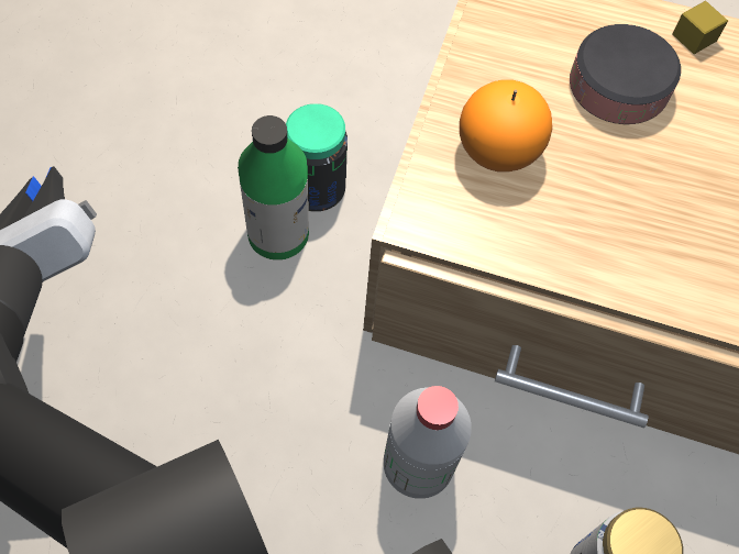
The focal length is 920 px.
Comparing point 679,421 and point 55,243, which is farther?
point 679,421

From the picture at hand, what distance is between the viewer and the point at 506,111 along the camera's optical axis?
698mm

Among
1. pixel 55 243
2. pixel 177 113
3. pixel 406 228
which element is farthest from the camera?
pixel 177 113

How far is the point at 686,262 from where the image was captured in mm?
720

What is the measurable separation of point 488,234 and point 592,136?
0.132 m

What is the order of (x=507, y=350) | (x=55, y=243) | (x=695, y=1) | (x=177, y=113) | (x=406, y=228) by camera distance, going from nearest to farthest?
(x=55, y=243), (x=406, y=228), (x=507, y=350), (x=177, y=113), (x=695, y=1)

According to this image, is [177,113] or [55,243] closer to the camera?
[55,243]

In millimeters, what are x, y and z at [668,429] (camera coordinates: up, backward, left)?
(-135, -824, -263)

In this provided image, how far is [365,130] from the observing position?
3.217 feet

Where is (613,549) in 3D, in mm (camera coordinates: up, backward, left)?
(-197, -672, -176)

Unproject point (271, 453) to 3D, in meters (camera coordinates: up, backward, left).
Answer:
(-0.158, -0.814, 0.088)

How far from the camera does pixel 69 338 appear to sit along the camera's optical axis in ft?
2.806

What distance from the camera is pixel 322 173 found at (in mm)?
864

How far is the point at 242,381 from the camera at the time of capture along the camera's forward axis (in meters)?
0.843

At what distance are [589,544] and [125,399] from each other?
0.420m

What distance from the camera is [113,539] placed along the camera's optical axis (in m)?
0.372

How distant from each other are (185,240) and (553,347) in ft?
1.246

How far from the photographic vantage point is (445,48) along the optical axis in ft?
2.651

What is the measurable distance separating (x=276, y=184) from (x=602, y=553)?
0.395 m

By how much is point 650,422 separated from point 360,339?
0.270m

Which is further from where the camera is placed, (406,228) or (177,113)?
(177,113)

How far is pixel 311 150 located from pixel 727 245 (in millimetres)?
360

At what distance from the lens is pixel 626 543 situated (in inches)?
26.56
